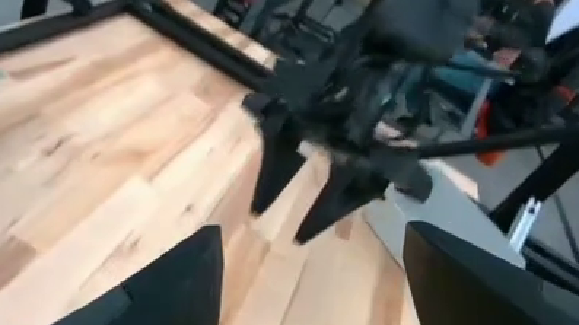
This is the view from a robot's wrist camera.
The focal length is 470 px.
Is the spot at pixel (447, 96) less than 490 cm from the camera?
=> Yes.
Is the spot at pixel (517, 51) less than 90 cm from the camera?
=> No.
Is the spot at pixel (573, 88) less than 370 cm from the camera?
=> Yes.
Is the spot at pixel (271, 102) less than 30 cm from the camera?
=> No.
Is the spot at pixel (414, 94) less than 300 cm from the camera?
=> Yes.
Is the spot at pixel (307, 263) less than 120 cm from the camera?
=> Yes.
